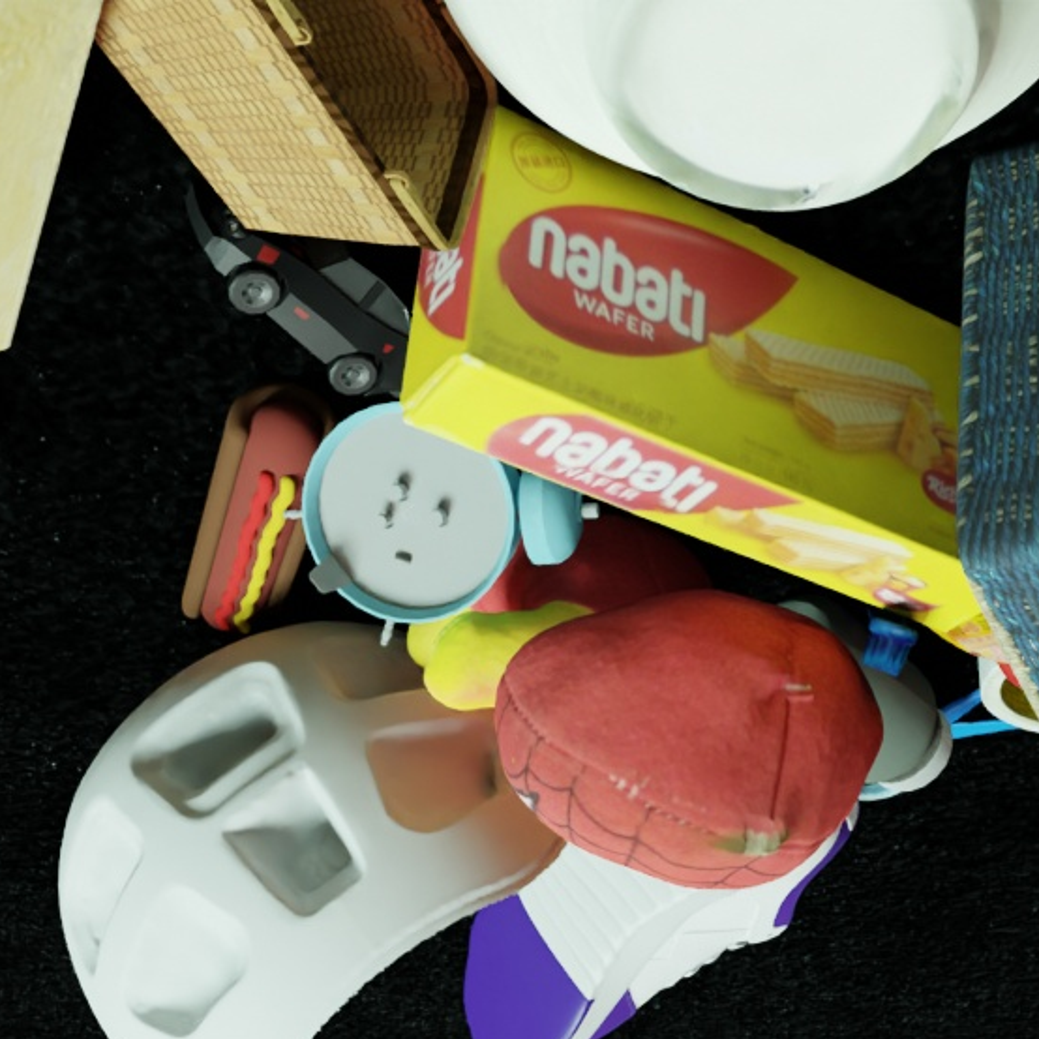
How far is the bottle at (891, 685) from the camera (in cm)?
74.5
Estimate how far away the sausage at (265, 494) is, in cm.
65.9
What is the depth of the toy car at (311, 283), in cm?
52.9
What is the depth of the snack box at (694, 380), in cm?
52.4
